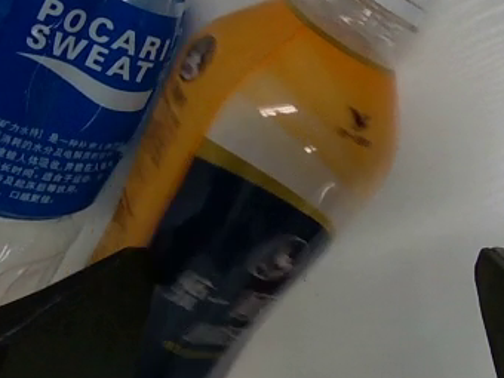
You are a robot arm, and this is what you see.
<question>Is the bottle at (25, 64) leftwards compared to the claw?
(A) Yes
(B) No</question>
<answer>(A) Yes</answer>
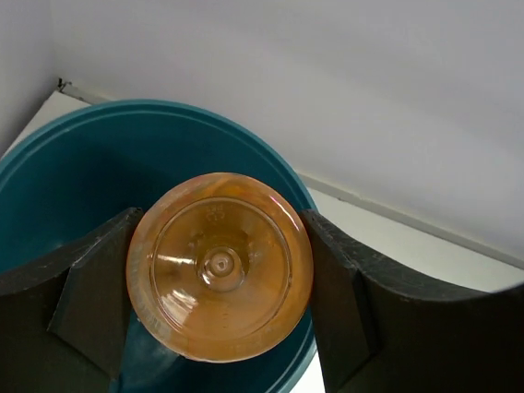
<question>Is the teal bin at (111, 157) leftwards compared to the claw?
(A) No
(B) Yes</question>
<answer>(B) Yes</answer>
